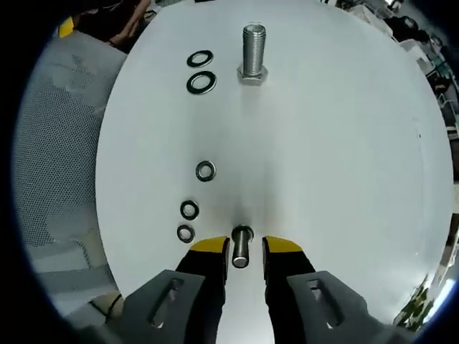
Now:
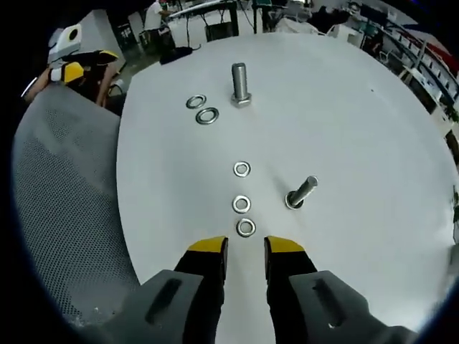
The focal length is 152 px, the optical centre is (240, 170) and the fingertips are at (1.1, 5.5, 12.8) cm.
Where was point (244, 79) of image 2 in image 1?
[259, 51]
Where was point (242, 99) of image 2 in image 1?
[249, 75]
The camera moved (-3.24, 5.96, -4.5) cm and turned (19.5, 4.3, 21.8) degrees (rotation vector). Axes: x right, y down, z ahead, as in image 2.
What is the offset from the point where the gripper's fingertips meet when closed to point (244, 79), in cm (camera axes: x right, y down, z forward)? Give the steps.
Match in image 1: (259, 51)
Lens distortion: too large to triangulate
Depth: about 18.0 cm
Right of the camera: about 0.6 cm
Down from the camera: about -12.3 cm
From the fingertips = (right, down, depth) - fingertips = (0.6, -12.3, 18.0) - (1.1, 5.5, 12.8) = (-0.5, -17.8, 5.2) cm
Is that point where the fingertips would close? no
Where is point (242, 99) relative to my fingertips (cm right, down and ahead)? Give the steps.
Match in image 1: (249, 75)
Lens distortion: too large to triangulate
Depth: about 20.8 cm
Right of the camera: about 0.3 cm
Down from the camera: about -10.5 cm
From the fingertips = (right, down, depth) - fingertips = (0.3, -10.5, 20.8) - (1.1, 5.5, 12.8) = (-0.8, -16.0, 8.0) cm
Is that point where the fingertips would close? no
